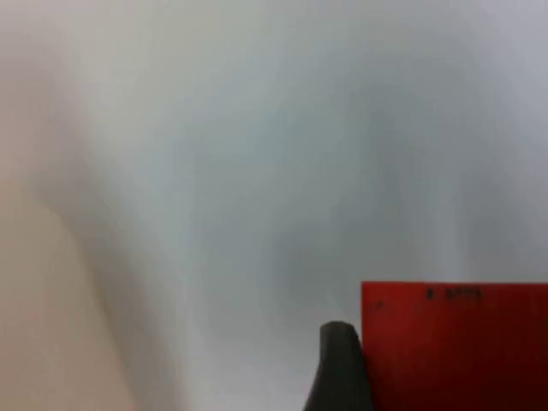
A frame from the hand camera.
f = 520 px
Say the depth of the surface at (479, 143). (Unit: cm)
The depth is 21.5 cm.
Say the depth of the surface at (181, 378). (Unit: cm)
The depth is 22.0 cm.
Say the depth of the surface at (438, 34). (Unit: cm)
The depth is 23.0 cm.
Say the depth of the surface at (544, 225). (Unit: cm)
The depth is 20.3 cm.
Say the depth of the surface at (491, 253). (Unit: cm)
The depth is 20.5 cm.
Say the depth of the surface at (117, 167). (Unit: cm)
The depth is 25.3 cm.
